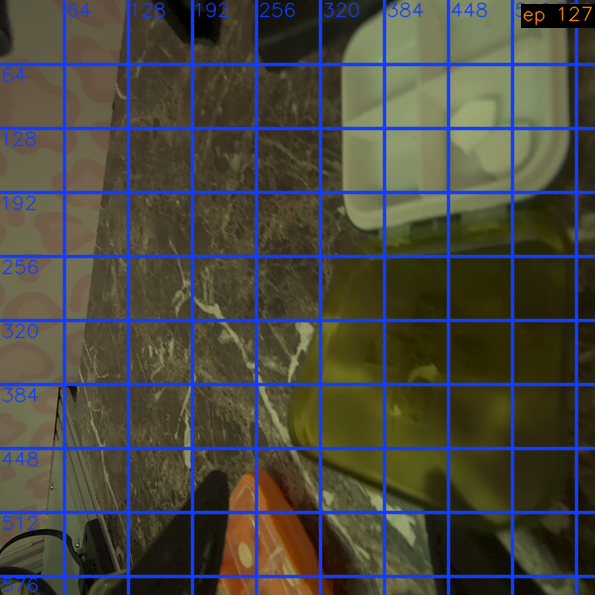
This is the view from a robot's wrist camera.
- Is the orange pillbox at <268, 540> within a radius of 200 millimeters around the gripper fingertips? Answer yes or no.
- Yes
